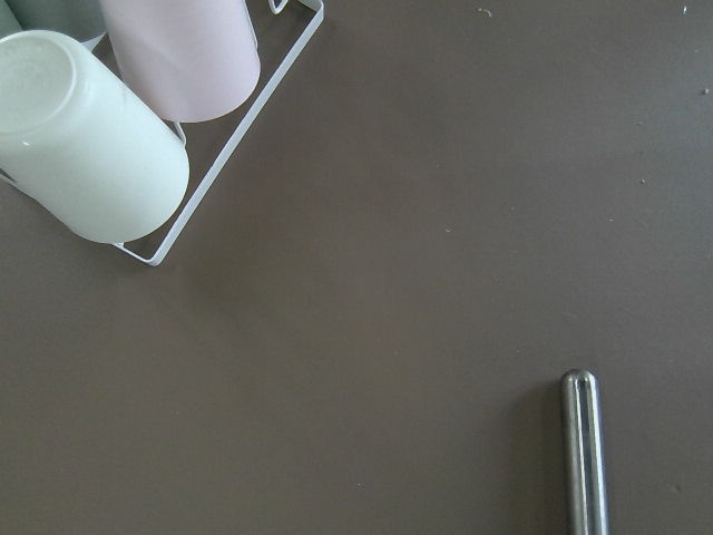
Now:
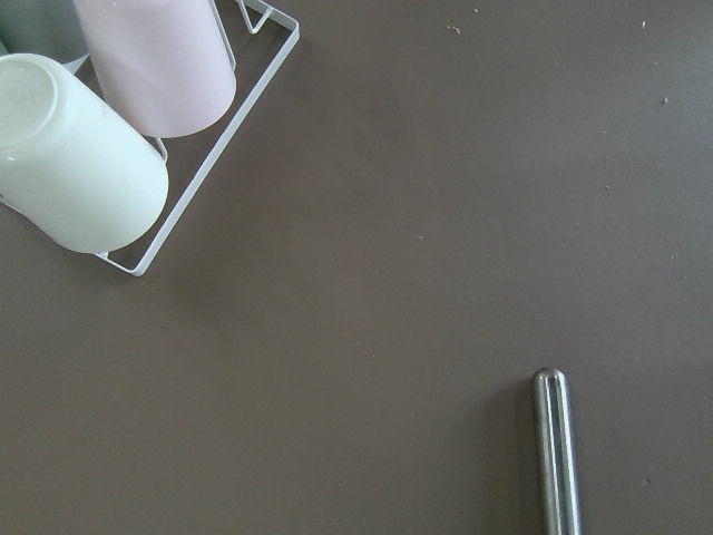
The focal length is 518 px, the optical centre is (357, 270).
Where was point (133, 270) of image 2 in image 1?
[149, 260]
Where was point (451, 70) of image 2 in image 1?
[482, 55]
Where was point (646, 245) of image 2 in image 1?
[683, 243]
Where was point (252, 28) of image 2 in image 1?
[275, 8]
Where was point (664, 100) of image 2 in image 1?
[705, 91]
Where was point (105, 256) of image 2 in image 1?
[121, 246]
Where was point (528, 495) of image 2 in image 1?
[554, 500]
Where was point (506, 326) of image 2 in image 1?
[534, 324]
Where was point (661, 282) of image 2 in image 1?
[697, 282]
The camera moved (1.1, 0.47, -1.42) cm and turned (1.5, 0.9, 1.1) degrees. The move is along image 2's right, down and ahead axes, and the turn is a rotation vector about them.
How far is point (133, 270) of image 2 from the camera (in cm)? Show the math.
Match in image 1: (149, 260)
Lens distortion: small
Corrected for the turn = (149, 260) rotated by (-1.5, -0.9, -1.1) degrees = (139, 278)
Parallax in y = 278 − 270 = 8 px, too small to triangulate
Depth by eye ≈ 36.8 cm
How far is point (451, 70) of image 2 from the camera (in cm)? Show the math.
Match in image 1: (482, 55)
Lens distortion: small
Corrected for the turn = (482, 55) rotated by (-1.5, -0.9, -1.1) degrees = (468, 69)
Parallax in x = 468 − 451 = 17 px
Pixels from centre = 468 − 357 = 111 px
Depth = (focal length × move right − pixels from centre × move ahead) / parallax = (518 × 1.1 − 111 × (-1.42)) / 17 = (569.8 − (-157.62)) / 17 = 727.42 / 17 = 42.8 cm
